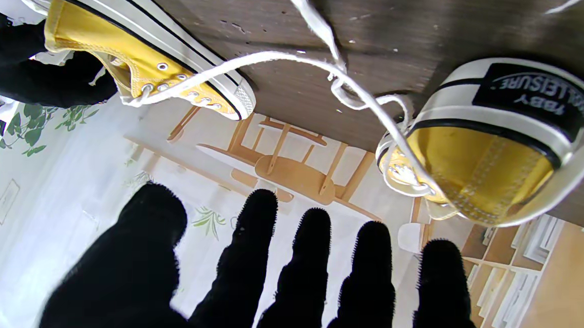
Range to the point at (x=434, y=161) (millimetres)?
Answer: 128 millimetres
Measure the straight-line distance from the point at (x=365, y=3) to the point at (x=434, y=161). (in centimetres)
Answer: 7.8 centimetres
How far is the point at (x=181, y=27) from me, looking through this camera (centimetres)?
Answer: 24.3 centimetres
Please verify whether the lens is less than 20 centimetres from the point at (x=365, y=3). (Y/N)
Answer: Y
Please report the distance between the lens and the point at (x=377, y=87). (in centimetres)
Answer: 20.6 centimetres
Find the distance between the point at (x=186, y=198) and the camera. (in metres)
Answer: 0.568 metres
